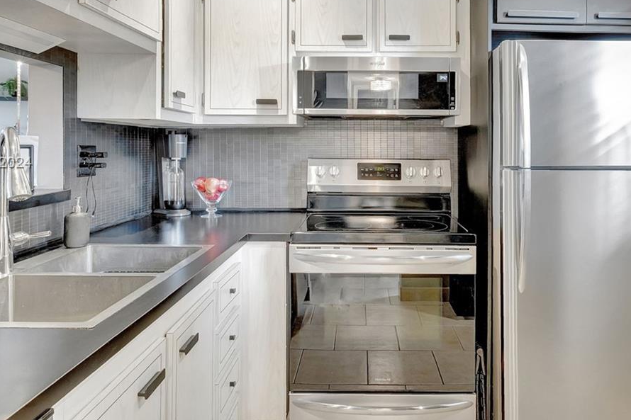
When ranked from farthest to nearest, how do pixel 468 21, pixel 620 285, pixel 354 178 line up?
pixel 354 178 → pixel 468 21 → pixel 620 285

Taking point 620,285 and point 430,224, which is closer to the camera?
point 620,285

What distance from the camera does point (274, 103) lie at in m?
2.42

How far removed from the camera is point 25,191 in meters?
1.52

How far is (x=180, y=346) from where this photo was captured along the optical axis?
1.45 metres

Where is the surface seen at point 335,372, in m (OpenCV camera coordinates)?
(0.10, 0.68, 2.18)

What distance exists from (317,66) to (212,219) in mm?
949

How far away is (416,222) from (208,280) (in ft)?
4.07

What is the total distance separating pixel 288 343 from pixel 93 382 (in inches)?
50.5

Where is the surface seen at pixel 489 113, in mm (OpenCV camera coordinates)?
(739, -408, 1984)

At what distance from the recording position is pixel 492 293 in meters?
2.03

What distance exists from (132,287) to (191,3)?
4.74ft

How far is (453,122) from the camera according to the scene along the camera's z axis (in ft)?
8.07

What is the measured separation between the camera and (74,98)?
2.10 m

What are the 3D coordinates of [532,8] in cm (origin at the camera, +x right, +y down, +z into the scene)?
(94, -88, 198)

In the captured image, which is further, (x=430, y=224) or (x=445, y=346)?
(x=430, y=224)

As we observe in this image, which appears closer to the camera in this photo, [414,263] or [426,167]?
[414,263]

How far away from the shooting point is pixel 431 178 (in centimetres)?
267

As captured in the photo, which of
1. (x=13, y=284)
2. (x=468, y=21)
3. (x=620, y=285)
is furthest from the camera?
(x=468, y=21)

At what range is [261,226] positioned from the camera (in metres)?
2.39

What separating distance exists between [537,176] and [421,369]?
37.3 inches

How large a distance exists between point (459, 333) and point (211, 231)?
1169 millimetres

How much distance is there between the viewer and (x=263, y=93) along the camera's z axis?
96.0 inches
